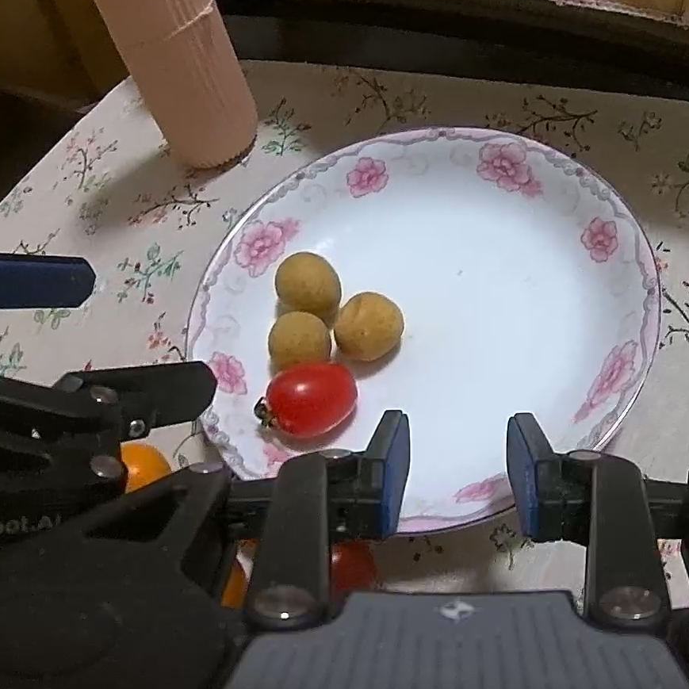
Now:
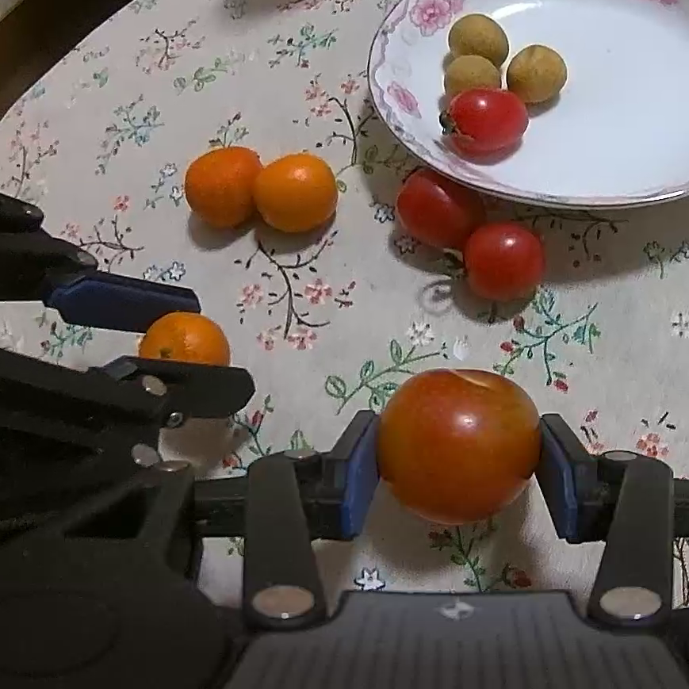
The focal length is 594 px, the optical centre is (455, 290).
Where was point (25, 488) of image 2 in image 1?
on the gripper
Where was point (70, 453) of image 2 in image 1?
on the gripper
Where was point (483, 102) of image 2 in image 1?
[302, 386]
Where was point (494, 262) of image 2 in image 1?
hidden
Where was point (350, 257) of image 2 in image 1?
hidden
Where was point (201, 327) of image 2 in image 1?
hidden
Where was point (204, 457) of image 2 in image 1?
out of view
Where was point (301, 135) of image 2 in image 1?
hidden
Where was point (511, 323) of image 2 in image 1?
hidden
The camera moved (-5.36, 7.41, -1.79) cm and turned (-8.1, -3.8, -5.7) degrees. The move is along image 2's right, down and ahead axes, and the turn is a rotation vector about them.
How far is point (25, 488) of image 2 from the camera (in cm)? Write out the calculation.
Match in image 1: it moves with the camera, so can't triangulate
Depth by eye: about 7.9 cm
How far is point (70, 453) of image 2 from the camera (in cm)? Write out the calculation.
Match in image 1: it moves with the camera, so can't triangulate
Depth by eye: about 9.7 cm
